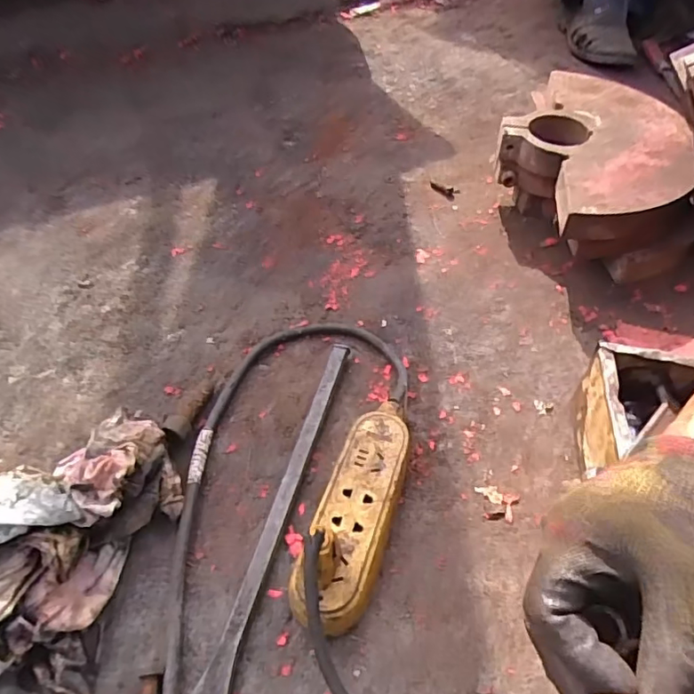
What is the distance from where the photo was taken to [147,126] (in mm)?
818

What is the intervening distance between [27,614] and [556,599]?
1.110ft

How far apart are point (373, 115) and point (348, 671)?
0.784 metres

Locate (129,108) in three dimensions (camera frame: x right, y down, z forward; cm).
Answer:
(-33.7, -37.0, 83.5)

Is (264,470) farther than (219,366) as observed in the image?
No

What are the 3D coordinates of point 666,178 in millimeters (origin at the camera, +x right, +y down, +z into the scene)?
(355, -188, 581)

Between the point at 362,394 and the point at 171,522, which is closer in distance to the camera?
the point at 171,522

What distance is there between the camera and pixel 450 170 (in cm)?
77.2

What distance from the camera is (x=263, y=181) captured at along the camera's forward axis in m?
0.752

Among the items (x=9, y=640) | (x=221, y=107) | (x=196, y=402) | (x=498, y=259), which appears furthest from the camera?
(x=221, y=107)

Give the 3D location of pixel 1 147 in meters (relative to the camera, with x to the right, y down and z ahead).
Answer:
(-0.494, -0.287, 0.777)

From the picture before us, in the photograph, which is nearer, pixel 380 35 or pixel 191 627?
pixel 191 627

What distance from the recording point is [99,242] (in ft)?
2.171

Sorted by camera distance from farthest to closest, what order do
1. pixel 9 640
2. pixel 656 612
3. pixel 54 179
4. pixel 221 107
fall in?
1. pixel 221 107
2. pixel 54 179
3. pixel 9 640
4. pixel 656 612

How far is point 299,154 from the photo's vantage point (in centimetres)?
80.1

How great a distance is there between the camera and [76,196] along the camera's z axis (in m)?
0.710

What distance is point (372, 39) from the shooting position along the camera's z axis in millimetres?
1033

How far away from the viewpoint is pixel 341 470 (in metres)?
0.434

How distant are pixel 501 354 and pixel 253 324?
10.47 inches

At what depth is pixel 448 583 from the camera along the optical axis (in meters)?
0.408

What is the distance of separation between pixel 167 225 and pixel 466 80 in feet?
1.980

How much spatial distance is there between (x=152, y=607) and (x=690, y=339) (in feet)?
1.866

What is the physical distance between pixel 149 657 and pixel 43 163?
676 mm
